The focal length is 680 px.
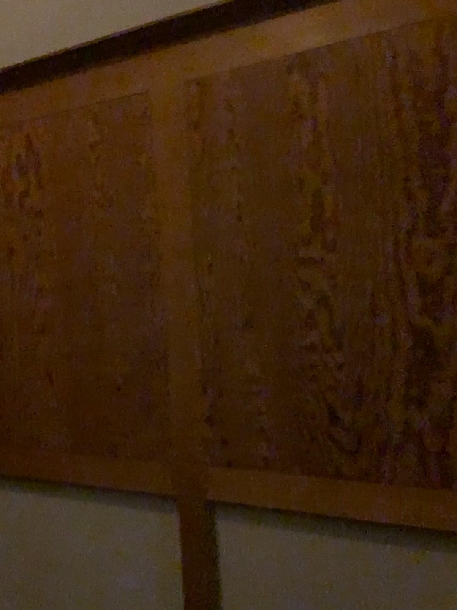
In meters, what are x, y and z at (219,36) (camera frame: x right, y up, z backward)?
(-0.02, 0.73, -1.88)

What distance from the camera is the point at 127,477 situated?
2.13 metres

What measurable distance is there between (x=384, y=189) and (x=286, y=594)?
114 cm

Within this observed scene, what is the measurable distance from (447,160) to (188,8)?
90 cm

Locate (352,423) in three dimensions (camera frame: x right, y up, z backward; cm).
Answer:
(32, -31, -175)

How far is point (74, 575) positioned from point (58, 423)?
0.53m

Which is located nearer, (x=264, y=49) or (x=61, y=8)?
(x=264, y=49)

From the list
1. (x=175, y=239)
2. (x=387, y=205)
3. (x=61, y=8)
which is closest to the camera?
(x=387, y=205)

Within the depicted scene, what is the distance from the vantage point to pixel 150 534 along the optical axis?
2136 millimetres

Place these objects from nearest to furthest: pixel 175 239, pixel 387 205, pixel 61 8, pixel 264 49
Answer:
pixel 387 205 → pixel 264 49 → pixel 175 239 → pixel 61 8

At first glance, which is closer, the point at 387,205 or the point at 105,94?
the point at 387,205

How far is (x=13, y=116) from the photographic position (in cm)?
230

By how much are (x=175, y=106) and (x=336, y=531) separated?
4.15 feet

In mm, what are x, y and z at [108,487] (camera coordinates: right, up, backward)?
(-389, -591, -2186)

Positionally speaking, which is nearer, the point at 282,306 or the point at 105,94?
the point at 282,306

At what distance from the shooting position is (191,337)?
6.51 ft

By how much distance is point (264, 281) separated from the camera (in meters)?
1.86

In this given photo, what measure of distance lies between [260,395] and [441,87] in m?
0.90

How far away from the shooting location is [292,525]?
1.88 m

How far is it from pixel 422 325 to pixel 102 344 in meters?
1.00

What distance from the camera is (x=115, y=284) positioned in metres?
2.11

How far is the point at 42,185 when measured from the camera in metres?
2.24

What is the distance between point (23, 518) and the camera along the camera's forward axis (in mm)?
2414
